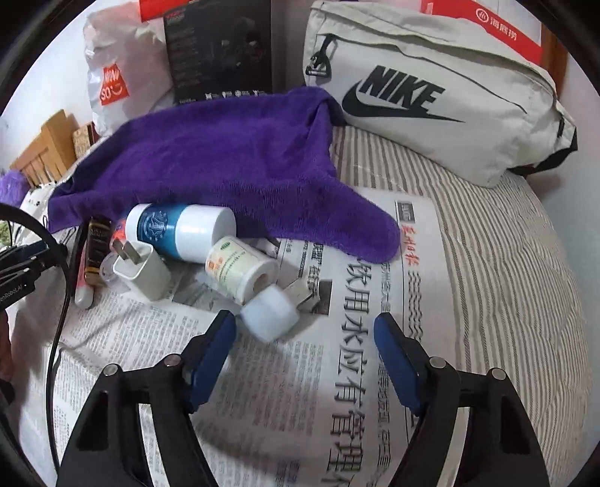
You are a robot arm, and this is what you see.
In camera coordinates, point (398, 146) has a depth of 9.6 in.
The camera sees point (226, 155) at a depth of 8.3 in.
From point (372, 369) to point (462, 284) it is 3.5 in.
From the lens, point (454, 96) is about 6.1 in away.
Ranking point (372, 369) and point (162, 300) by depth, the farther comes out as point (162, 300).
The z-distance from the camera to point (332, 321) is 4.7 in.
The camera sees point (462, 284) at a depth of 5.3 in.
